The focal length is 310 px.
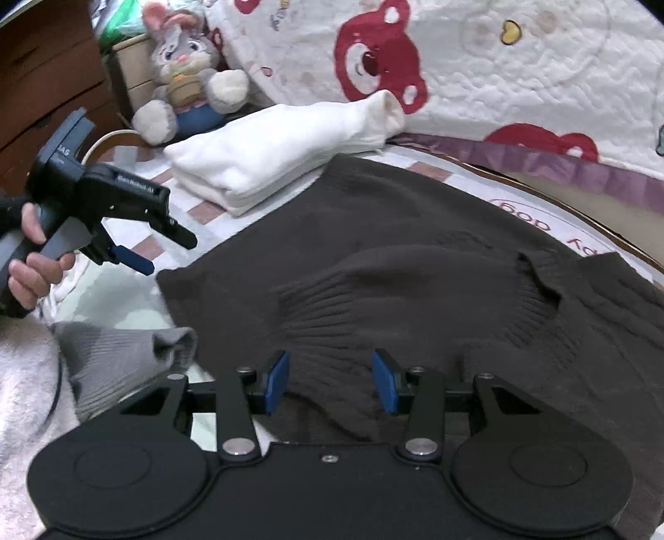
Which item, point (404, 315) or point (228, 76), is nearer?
point (404, 315)

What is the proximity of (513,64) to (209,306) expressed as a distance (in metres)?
0.514

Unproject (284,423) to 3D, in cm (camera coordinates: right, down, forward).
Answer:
(-3.3, 9.9, 20.3)

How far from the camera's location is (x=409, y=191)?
37.6 centimetres

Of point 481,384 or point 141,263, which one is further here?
point 141,263

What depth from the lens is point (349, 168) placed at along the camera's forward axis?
16.06 inches

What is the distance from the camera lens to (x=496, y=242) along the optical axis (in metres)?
0.304

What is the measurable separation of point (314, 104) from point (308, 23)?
0.753 feet

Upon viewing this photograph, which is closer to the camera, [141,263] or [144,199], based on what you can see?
[144,199]

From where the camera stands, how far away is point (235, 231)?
39.0 centimetres

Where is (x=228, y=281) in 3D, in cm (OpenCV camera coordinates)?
(-10.2, -0.4, 29.9)

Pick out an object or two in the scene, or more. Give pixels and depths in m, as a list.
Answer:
- checked bedsheet (149, 245): 0.394 m
- plush rabbit (186, 70): 0.610 m

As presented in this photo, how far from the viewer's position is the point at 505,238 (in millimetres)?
306

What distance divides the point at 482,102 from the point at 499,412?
0.489 meters

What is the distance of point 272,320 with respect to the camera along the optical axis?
25.0cm

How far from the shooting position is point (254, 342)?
0.788 ft

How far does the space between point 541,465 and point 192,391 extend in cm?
9.5

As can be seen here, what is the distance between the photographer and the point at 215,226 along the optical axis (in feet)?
1.328
